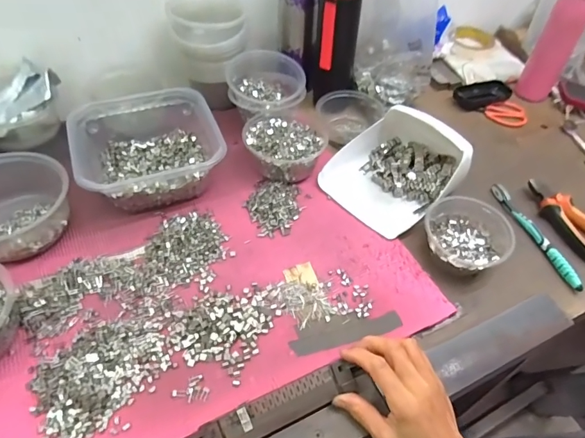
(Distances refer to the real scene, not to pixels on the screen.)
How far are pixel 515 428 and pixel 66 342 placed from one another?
3.705 ft

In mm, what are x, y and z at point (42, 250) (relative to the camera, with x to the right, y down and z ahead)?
(-287, 37, 499)

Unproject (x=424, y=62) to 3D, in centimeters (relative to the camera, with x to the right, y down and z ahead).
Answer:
(21.6, -25.6, 66.4)

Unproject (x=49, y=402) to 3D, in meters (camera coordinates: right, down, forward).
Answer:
(-0.218, 0.165, 0.388)

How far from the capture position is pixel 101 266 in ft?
1.60

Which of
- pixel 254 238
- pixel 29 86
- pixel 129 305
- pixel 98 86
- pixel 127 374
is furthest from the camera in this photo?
pixel 98 86

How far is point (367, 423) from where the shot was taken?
37.9 cm

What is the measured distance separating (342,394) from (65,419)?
249mm

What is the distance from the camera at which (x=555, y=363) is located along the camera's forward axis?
1.14 m

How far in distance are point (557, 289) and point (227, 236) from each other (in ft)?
1.36

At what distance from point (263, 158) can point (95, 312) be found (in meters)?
0.27

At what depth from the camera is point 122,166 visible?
584mm

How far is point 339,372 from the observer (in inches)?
16.01

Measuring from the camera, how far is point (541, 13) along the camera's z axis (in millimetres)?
765

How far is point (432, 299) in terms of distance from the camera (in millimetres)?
475

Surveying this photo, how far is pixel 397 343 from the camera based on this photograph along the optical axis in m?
0.40

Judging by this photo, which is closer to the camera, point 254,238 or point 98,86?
point 254,238

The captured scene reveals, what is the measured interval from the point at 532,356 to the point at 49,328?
48.33 inches

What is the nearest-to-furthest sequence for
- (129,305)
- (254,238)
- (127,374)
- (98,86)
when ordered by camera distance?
(127,374) → (129,305) → (254,238) → (98,86)

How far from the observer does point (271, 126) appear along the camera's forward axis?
580mm

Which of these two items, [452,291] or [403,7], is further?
[403,7]

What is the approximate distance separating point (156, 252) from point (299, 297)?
0.18 m
